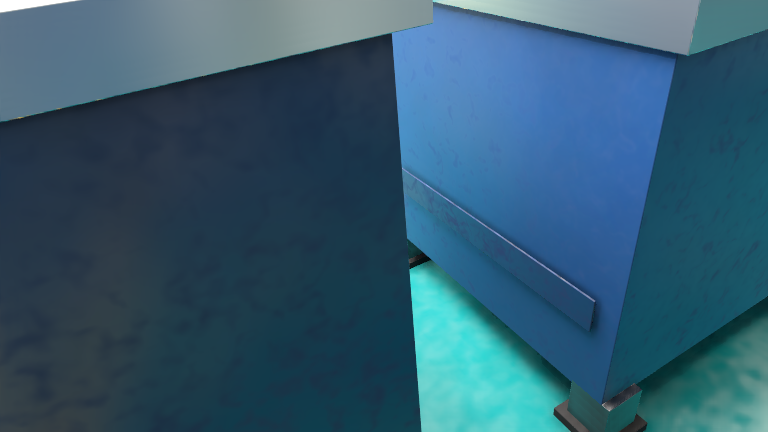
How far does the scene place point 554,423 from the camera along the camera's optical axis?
118.7 cm

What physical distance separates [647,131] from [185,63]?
648 millimetres

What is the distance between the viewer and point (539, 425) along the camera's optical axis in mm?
1186

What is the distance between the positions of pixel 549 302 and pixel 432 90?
551mm

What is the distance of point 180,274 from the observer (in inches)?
20.34

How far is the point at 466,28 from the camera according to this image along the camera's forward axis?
41.09 inches

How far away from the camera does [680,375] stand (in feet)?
4.156

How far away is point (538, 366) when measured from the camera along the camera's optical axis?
1.326m

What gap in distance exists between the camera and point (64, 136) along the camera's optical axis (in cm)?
41.3

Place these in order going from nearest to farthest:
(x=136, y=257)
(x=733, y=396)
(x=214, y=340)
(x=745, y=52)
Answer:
1. (x=136, y=257)
2. (x=214, y=340)
3. (x=745, y=52)
4. (x=733, y=396)

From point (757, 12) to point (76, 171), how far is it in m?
0.838

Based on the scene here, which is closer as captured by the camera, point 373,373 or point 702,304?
point 373,373

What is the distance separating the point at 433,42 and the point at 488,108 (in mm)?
217

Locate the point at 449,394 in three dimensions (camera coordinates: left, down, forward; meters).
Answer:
(-0.161, 0.439, 1.278)

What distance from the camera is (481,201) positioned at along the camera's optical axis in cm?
120.5

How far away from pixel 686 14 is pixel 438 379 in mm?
975

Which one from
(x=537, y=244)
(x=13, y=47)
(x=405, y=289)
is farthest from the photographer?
(x=537, y=244)

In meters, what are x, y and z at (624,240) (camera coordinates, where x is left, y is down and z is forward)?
(-0.403, 0.041, 0.869)

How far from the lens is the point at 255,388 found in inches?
24.96

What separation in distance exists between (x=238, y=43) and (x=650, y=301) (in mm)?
879

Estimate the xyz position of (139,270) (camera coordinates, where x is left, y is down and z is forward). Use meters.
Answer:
(0.232, 0.052, 0.493)

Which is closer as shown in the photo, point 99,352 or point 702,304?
point 99,352

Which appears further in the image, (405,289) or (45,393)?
(405,289)
